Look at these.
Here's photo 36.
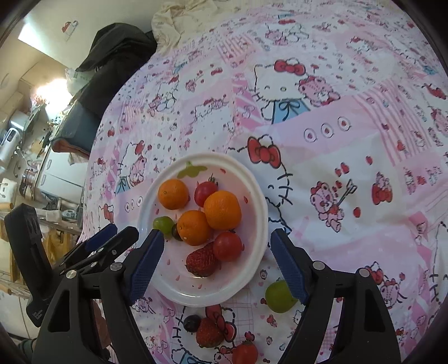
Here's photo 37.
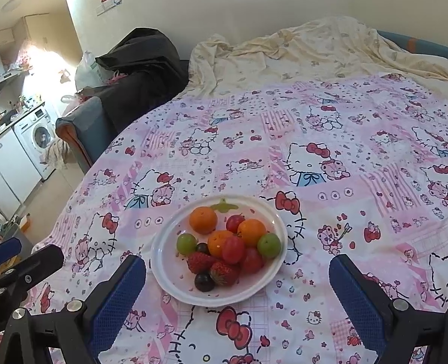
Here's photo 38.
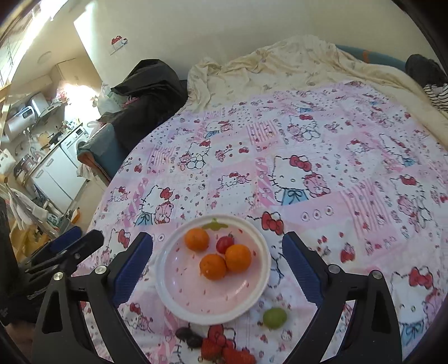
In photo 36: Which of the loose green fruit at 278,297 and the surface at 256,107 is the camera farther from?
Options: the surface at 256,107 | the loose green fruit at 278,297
the surface at 256,107
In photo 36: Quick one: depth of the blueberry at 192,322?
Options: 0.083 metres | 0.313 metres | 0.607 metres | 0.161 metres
0.161 metres
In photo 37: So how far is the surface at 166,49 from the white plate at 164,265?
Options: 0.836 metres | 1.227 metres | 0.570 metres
1.227 metres
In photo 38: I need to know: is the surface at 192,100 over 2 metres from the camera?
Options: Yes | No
No
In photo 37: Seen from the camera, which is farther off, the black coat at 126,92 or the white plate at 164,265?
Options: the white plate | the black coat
the black coat
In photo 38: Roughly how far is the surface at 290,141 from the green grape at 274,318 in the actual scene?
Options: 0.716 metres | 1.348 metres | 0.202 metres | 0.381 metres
0.381 metres
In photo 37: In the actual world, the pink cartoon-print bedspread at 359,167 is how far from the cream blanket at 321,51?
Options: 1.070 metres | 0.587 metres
1.070 metres
